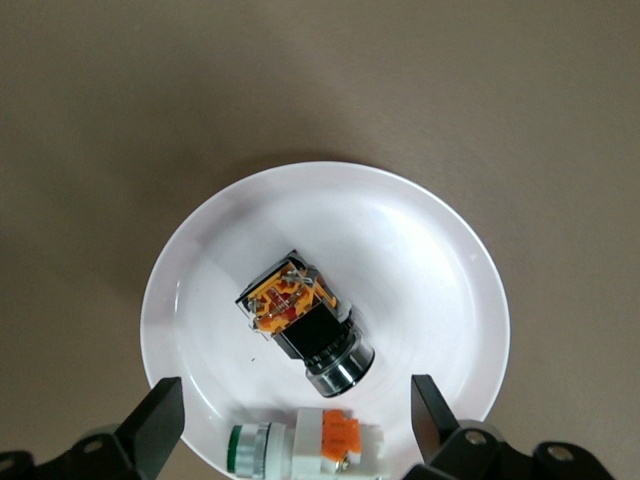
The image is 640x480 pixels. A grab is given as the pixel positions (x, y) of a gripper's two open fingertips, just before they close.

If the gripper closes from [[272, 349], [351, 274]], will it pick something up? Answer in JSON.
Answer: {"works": true}

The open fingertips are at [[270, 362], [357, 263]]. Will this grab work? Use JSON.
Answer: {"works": true}

